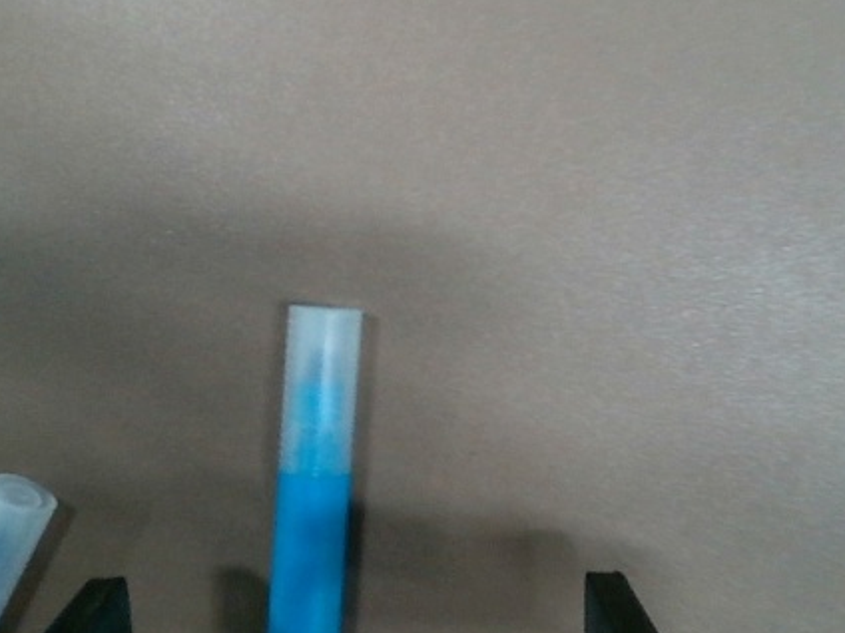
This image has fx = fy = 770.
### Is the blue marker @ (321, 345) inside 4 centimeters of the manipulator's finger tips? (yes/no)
No

